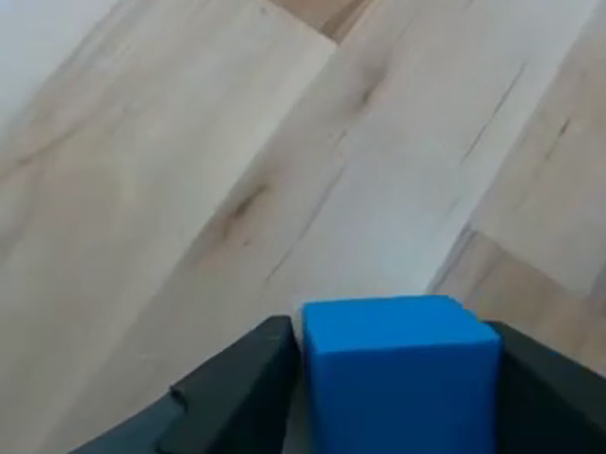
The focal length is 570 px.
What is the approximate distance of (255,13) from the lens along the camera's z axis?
0.124 m

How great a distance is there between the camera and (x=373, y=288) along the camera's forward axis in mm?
111

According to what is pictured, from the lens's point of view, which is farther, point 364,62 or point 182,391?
point 364,62

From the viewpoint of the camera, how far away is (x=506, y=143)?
12.0 cm

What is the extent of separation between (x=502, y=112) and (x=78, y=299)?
94 mm

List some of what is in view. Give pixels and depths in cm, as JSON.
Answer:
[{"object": "small blue block", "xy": [400, 396], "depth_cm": 8.6}]

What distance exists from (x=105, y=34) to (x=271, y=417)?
0.279 feet

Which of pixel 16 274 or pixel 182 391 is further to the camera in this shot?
pixel 16 274

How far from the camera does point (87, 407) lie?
0.104 meters

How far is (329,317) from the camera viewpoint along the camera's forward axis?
0.097m

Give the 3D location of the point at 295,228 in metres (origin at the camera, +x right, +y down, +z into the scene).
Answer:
(-0.001, 0.000, 0.113)

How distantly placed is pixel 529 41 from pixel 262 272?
7.9cm

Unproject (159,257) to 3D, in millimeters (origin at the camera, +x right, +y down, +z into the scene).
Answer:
(-27, 6, 111)

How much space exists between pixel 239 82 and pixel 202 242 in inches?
1.36

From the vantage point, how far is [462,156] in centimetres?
11.9

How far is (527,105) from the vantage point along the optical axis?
0.402 feet

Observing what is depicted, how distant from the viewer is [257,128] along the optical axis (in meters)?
0.118
